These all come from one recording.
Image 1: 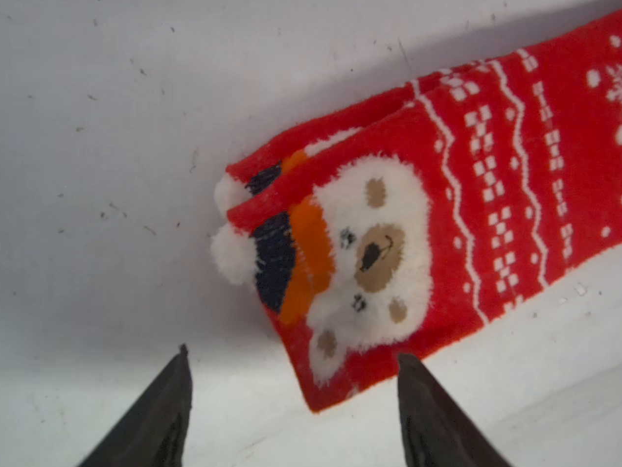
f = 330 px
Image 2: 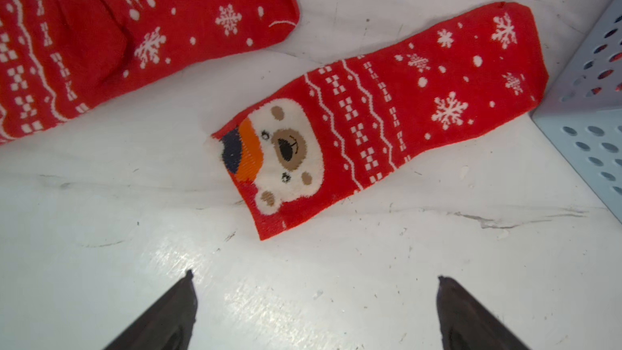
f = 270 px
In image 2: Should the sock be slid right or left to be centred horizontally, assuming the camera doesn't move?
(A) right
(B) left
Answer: A
